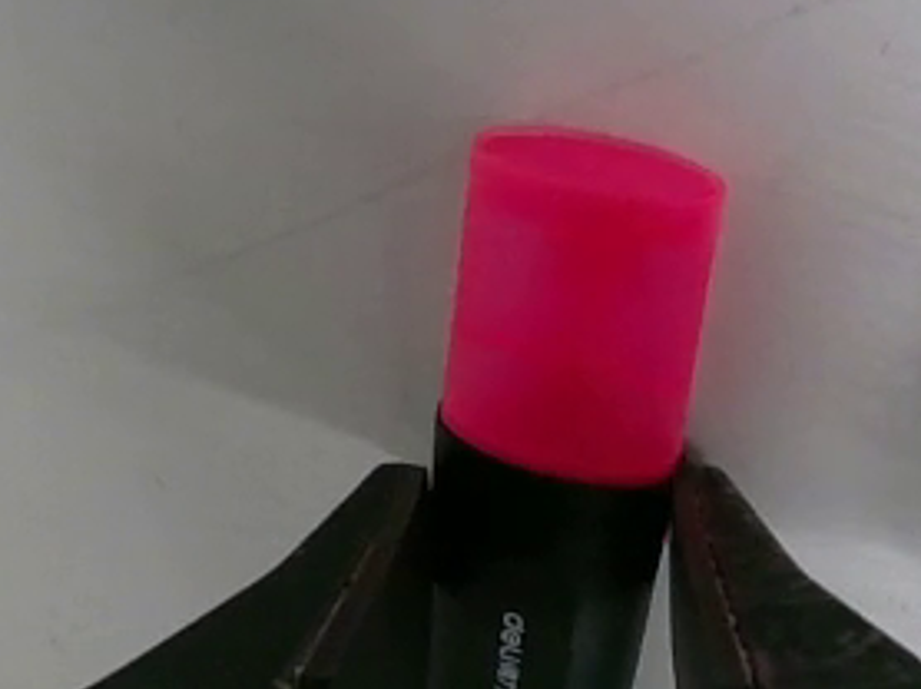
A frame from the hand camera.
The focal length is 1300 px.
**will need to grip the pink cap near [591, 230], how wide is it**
1.0 inches

